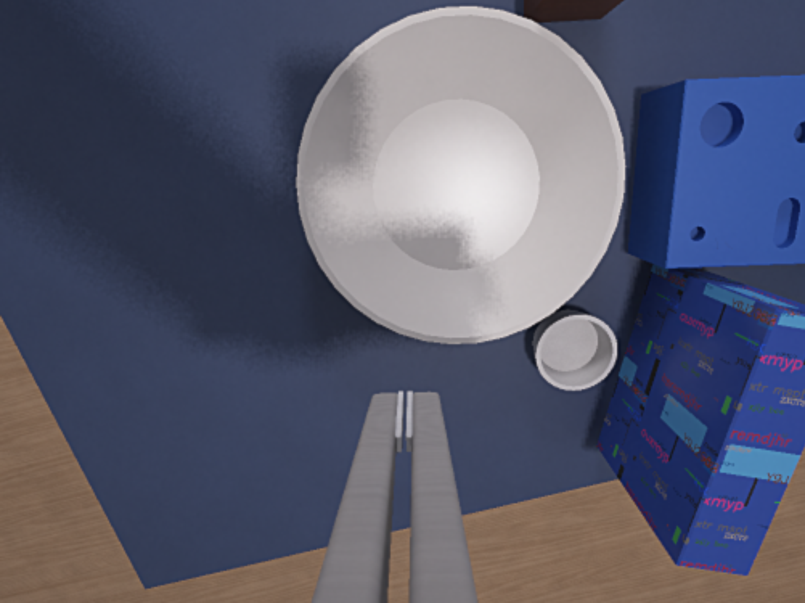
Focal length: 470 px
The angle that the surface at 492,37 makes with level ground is 39°.
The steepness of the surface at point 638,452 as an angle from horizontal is 90°.
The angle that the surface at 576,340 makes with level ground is 0°.
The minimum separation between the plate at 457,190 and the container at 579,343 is 0.010 m.
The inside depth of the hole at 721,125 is 0.006 m.
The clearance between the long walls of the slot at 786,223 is 0.009 m.
